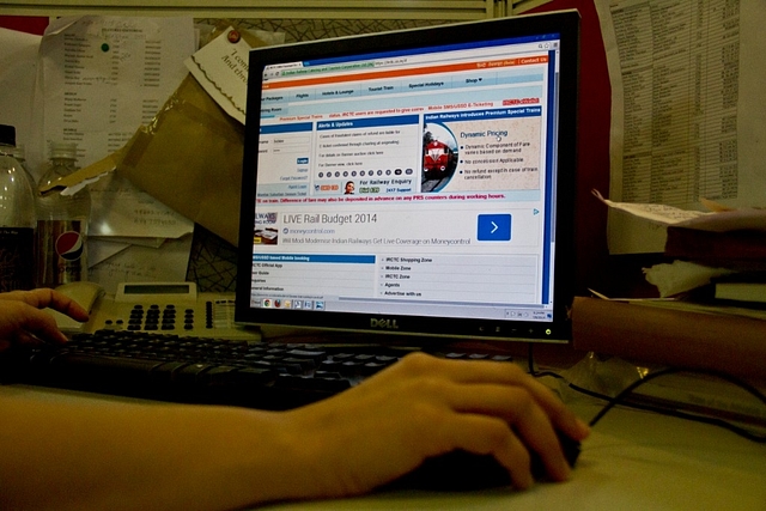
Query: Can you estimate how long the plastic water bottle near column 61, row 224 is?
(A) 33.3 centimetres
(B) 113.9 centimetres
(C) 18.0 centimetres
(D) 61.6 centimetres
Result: C
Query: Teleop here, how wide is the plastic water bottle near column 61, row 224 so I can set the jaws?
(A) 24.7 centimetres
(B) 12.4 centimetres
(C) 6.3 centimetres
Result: C
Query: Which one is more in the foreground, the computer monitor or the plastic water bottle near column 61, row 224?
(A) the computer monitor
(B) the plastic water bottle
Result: A
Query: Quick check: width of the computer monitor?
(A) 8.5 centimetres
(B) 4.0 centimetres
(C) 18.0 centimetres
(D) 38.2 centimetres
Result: D
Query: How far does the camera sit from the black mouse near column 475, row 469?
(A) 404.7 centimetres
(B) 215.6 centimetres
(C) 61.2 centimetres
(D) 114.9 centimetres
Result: C
